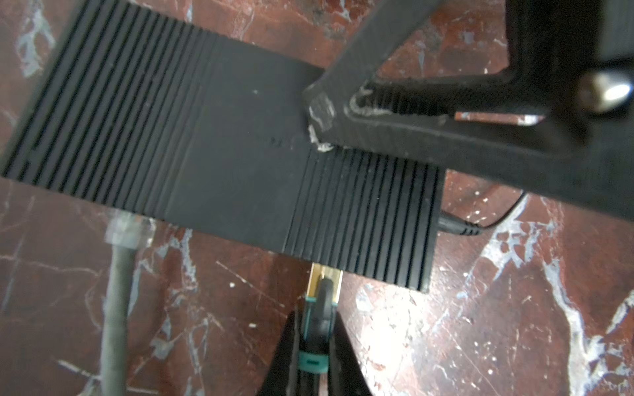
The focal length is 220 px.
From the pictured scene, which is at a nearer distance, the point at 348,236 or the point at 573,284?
the point at 348,236

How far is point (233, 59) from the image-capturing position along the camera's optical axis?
0.08 m

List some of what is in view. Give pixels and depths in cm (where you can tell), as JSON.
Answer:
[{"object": "grey cable", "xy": [118, 291]}, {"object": "plug", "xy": [315, 282], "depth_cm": 8.1}, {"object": "thin black lead", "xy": [459, 227]}, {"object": "switch", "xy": [240, 153], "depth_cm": 7.9}]

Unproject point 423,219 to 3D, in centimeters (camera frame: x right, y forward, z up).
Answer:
(3.8, 7.9, -0.7)

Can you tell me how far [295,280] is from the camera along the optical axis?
10.1cm

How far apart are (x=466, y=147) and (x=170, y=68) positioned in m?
0.10

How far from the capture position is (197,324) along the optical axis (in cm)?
9.5

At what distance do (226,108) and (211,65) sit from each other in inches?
0.64

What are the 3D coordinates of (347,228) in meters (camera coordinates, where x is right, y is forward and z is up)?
(0.011, 0.077, -0.010)

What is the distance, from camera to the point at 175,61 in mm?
80

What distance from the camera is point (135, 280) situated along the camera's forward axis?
0.10m

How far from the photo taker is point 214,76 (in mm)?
81

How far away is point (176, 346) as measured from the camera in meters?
0.09

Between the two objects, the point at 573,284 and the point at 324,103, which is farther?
the point at 573,284

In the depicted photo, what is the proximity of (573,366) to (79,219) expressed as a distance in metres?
0.24

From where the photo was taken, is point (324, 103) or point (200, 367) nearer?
point (324, 103)

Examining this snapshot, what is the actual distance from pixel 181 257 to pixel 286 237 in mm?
55

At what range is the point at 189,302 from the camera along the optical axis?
0.314 ft
